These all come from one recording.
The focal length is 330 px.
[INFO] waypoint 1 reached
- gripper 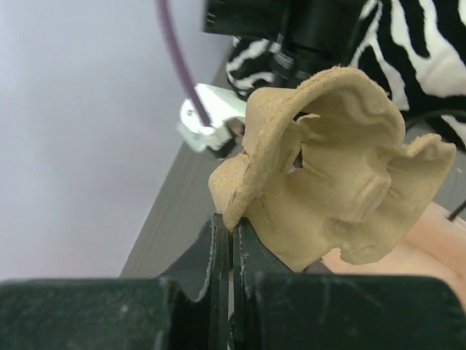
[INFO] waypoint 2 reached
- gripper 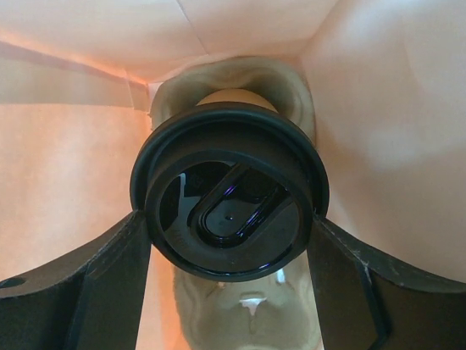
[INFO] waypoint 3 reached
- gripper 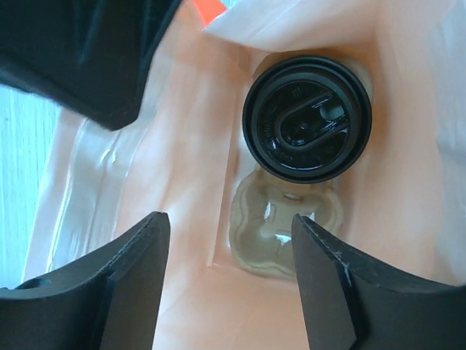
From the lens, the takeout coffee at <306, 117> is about 0.235 m away.
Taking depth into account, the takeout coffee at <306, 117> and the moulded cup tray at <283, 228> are 0.129 m apart.
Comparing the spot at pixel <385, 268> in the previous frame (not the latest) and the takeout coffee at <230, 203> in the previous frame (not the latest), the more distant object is the takeout coffee at <230, 203> in the previous frame (not the latest).
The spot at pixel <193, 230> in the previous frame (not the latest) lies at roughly 0.138 m from the camera.
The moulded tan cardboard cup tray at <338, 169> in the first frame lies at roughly 0.183 m from the camera.
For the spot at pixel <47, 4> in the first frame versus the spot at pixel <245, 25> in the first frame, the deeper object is the spot at pixel <47, 4> in the first frame.
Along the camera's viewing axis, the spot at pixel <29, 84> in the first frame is 0.562 m out.
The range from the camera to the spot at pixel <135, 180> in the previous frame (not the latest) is 0.140 m.
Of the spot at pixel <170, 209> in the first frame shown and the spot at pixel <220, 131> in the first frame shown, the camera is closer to the spot at pixel <220, 131> in the first frame shown.
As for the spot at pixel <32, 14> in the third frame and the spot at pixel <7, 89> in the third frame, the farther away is the spot at pixel <7, 89> in the third frame.
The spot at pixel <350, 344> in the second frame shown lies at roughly 0.093 m from the camera.
